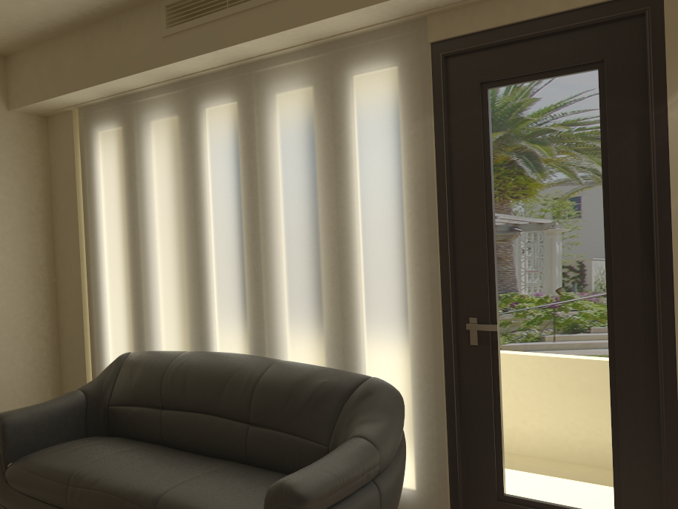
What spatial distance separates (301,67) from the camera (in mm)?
3589

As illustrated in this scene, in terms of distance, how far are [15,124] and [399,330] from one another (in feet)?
11.2

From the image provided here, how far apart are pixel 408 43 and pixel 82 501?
107 inches

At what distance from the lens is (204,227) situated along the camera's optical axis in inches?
161

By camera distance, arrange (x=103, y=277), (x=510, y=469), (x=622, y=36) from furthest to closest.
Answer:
(x=103, y=277) > (x=510, y=469) > (x=622, y=36)

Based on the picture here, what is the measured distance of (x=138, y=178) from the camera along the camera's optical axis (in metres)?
4.43

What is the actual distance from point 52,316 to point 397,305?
3.08m

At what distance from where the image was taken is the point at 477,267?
3.10 m

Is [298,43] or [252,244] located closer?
[298,43]

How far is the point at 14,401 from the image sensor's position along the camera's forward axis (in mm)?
4816

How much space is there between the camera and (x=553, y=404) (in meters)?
2.95

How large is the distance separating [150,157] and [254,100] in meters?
0.97

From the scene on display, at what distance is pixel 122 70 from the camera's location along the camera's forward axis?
404cm

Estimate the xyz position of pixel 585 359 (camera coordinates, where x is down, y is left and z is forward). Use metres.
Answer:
(0.46, -1.07, 2.86)

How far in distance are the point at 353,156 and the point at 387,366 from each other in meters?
1.10

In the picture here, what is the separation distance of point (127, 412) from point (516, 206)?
2.54 metres

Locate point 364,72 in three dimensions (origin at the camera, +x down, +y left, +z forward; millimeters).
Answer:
(-929, -129, 3360)

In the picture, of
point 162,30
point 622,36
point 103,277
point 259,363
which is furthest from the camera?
point 103,277

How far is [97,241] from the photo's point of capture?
15.5 ft

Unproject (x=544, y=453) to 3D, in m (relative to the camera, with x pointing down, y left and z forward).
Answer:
(0.90, -0.93, 2.99)

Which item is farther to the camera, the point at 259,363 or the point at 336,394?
the point at 259,363

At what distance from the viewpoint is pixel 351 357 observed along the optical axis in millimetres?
3486

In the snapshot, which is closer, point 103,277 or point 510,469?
point 510,469
